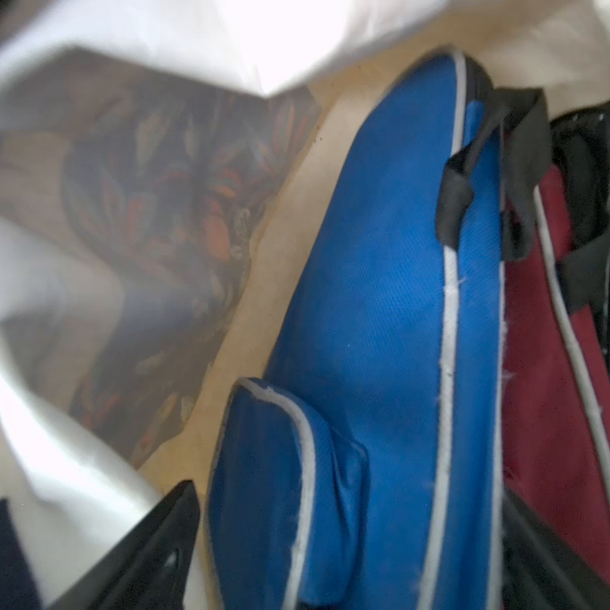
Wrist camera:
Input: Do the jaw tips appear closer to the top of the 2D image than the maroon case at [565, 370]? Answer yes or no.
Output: no
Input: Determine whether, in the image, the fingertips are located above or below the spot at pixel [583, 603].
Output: above
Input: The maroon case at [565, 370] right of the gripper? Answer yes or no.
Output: yes
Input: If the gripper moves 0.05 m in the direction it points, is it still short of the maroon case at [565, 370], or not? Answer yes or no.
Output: no
